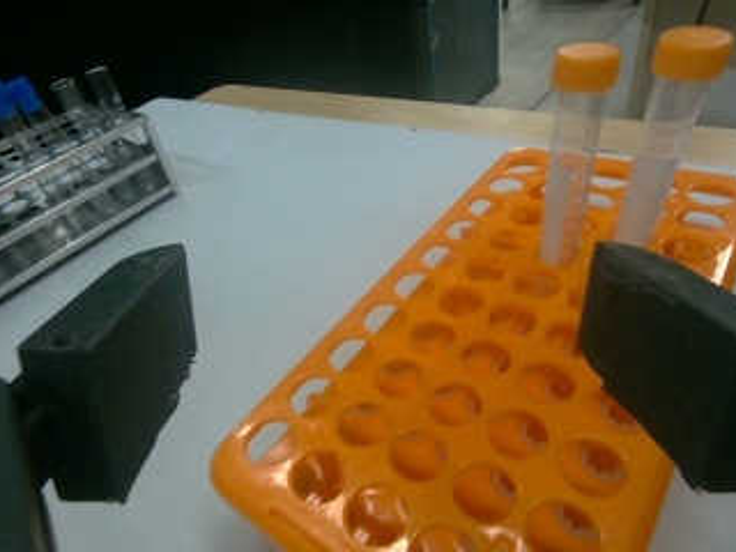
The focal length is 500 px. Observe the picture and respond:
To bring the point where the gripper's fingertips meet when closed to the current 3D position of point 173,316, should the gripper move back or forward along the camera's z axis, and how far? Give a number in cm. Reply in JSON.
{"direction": "back", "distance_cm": 2.4}

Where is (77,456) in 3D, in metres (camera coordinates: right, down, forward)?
(-0.040, 0.025, 0.068)

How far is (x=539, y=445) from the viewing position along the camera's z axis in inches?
6.18

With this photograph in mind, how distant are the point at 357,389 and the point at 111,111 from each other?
329 mm

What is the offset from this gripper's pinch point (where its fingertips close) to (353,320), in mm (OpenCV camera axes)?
(-11, 12, 95)

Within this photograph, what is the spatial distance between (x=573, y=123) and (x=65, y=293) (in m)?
0.34

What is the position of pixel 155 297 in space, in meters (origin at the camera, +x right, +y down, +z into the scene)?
(-0.035, 0.004, 0.082)

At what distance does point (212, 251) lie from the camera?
1.158ft

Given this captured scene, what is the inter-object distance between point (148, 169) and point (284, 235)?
14.6cm

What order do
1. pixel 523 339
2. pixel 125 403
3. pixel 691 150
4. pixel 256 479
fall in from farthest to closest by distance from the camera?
pixel 691 150, pixel 523 339, pixel 256 479, pixel 125 403

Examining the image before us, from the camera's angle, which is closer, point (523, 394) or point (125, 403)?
point (125, 403)

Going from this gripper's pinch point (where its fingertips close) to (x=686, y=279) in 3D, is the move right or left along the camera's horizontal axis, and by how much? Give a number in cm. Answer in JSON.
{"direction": "right", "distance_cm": 4.1}

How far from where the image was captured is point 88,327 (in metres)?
0.07

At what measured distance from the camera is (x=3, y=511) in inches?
1.78

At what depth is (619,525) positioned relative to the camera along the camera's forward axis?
0.431ft

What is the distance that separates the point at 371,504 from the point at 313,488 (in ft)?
0.07

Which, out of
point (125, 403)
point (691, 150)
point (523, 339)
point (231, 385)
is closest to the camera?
point (125, 403)

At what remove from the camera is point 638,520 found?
0.431 feet

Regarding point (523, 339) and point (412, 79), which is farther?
point (412, 79)

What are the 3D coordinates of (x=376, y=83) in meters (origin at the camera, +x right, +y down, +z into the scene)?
(0.023, -0.585, 1.521)

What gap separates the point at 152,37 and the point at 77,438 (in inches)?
55.40

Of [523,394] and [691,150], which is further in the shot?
[691,150]

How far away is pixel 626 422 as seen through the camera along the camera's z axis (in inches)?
6.12

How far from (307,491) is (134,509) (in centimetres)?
10.2

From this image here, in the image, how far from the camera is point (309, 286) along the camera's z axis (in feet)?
1.01

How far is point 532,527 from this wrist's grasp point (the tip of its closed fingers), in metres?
0.08

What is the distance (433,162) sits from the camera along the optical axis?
0.40 m
